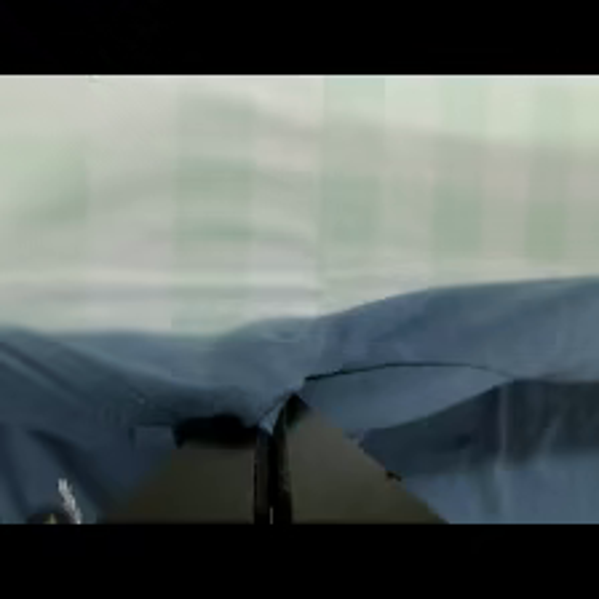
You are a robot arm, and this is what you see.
From where this photo was taken, how far away is the spot at column 242, row 274? (in inches) No need to be exact.
13 inches
From where this photo was taken, how far away is the spot at column 506, row 143? (in inches) No need to be exact.
16 inches
From where this photo was taken, how far away is the spot at column 463, row 191? (in inches) No need to be exact.
15 inches
From where this photo was taken, how far away is the spot at column 73, row 127? (in inches) No need to be exact.
11 inches
